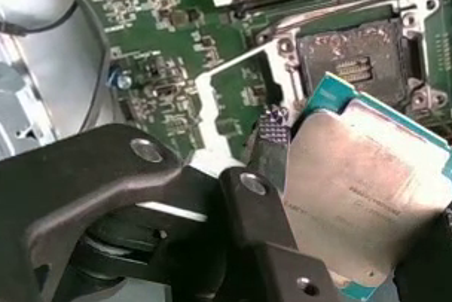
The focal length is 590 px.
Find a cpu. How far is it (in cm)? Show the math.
Pixel: (373, 189)
Endpoints: (287, 152), (416, 228)
Span in the image = sqrt((416 - 287)**2 + (228 - 152)**2) = 150 px
Real span ~ 3.7 cm
Depth = focal length * real span / span in the image = 590 * 3.7 / 150 = 14.6 cm
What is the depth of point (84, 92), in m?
0.365
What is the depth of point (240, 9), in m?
0.319
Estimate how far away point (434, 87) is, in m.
0.349
